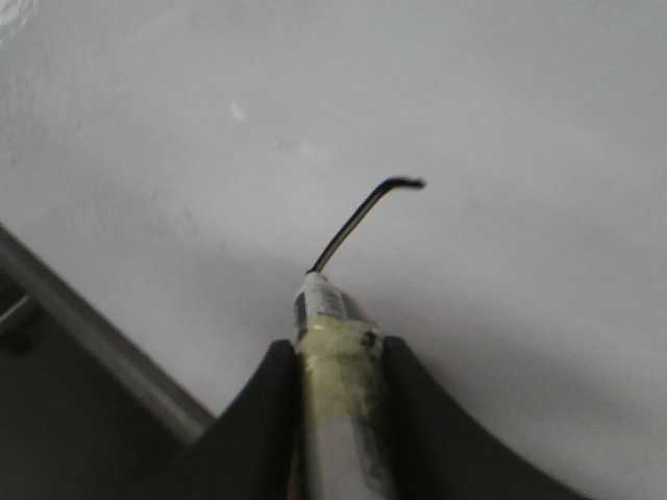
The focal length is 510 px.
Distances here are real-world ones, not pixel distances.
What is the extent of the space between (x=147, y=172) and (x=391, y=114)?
10.2 cm

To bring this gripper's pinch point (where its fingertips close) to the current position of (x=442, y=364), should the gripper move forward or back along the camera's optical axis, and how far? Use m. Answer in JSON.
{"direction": "forward", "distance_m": 0.040}

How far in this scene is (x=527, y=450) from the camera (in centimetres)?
14.9

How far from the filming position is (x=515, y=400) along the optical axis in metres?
0.148

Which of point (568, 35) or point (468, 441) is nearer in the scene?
point (468, 441)

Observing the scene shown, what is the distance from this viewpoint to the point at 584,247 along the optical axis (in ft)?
0.444

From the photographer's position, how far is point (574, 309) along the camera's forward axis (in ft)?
0.452

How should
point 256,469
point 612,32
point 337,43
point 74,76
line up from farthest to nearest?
1. point 74,76
2. point 337,43
3. point 612,32
4. point 256,469

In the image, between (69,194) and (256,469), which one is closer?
(256,469)

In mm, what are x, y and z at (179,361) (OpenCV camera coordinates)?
(-64, 50, 208)

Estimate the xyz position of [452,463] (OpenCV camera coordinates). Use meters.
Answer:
(0.015, 0.029, 0.067)

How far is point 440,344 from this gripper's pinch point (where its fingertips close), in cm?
5.0

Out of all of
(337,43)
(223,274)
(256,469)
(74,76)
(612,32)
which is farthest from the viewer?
(74,76)

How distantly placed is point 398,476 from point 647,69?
0.114 meters

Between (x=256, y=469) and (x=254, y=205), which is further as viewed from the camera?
(x=254, y=205)

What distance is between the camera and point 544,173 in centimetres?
13.7

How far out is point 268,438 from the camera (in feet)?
0.249

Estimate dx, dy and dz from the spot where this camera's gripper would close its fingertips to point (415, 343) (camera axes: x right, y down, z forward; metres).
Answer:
(0.024, 0.001, 0.044)

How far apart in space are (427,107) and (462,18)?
1.00 inches

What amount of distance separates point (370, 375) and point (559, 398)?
0.075 meters

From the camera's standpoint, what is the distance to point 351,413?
0.087 meters

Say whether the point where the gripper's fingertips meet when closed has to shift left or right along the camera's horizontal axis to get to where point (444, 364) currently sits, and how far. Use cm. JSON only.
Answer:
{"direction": "right", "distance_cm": 3.2}

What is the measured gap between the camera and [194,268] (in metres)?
0.195

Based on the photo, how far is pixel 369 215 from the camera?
0.162 metres

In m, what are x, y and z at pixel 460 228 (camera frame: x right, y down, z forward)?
(0.036, -0.003, 0.150)

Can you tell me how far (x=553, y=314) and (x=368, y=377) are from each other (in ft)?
0.232

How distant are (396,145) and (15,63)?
19.6 cm
